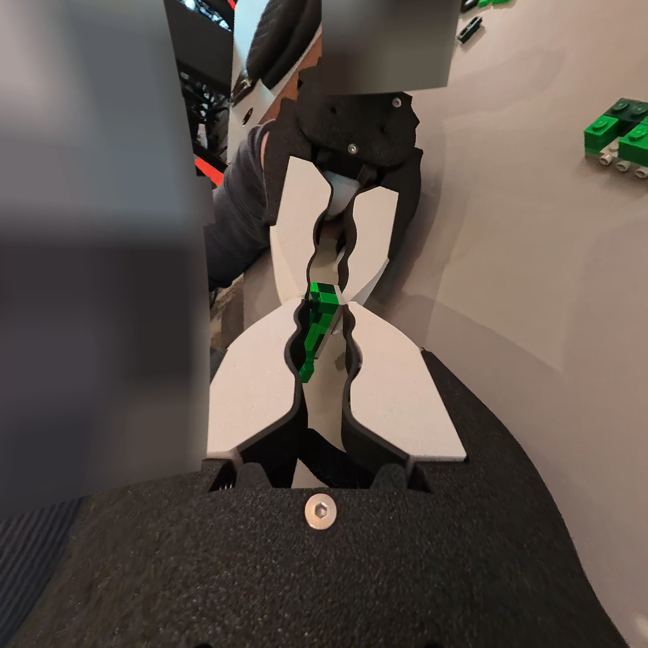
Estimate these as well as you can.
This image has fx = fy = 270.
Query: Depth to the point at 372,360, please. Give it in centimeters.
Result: 9.0 centimeters
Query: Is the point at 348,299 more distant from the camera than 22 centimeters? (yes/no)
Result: no
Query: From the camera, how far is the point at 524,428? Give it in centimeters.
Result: 12.0 centimeters
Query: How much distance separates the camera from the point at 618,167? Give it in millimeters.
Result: 122 millimeters
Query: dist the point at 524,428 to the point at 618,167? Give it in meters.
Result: 0.124 meters
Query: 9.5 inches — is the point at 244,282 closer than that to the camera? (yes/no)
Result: no
